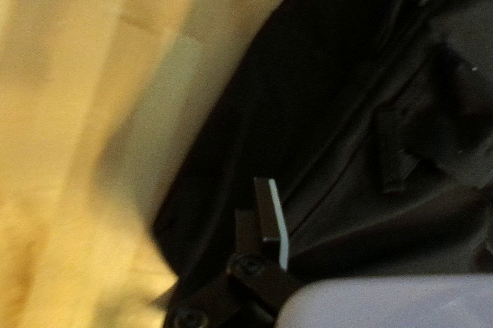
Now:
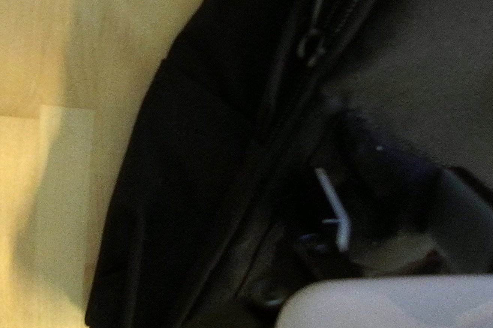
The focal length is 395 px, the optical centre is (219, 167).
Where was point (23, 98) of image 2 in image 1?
[154, 16]
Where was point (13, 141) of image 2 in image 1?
[136, 49]
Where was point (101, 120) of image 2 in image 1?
[207, 54]
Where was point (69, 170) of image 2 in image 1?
[171, 89]
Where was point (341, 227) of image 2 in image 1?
moved
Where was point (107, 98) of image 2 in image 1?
[216, 37]
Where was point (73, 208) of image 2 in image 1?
[165, 124]
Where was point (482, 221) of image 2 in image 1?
on the gripper
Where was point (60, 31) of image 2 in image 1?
out of view
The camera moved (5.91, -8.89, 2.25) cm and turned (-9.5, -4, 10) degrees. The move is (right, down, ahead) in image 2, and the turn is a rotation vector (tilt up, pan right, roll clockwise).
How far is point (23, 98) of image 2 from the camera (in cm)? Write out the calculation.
In image 1: (154, 16)
Lens distortion: small
Without the rotation = (154, 16) rotated by (9.5, 4, -10) degrees = (145, -50)
Shift in y = -50 - 98 = -148 px
Pixels from centre = -50 - 167 = -217 px
Depth = (focal length × move down - pixels from centre × move ahead) / shift = (395 × (-8.89) - (-217) × 2.25) / (-148) = (-3511.55 - (-488.25)) / (-148) = -3023.3 / (-148) = 20.4 cm
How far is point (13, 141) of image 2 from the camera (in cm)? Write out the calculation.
In image 1: (136, 49)
Lens distortion: small
Without the rotation = (136, 49) rotated by (9.5, 4, -10) degrees = (134, -9)
Shift in y = -9 - 141 = -150 px
Pixels from centre = -9 - 167 = -176 px
Depth = (focal length × move down - pixels from centre × move ahead) / shift = (395 × (-8.89) - (-176) × 2.25) / (-150) = (-3511.55 - (-396)) / (-150) = -3115.55 / (-150) = 20.8 cm
